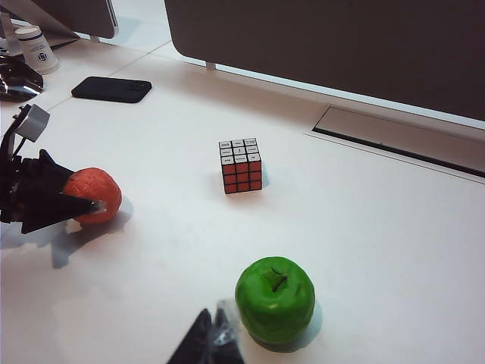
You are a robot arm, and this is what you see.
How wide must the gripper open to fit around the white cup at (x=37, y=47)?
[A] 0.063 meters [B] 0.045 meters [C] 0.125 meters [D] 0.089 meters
[A]
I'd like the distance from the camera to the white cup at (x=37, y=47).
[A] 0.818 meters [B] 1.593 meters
[A]
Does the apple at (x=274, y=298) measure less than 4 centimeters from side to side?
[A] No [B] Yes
[A]
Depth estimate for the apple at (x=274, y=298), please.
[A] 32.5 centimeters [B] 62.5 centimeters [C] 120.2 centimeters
[A]
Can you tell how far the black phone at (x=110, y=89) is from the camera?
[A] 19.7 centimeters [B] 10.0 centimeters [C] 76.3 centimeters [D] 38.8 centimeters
[C]
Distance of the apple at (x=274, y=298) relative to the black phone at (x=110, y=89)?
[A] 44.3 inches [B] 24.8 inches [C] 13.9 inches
[B]
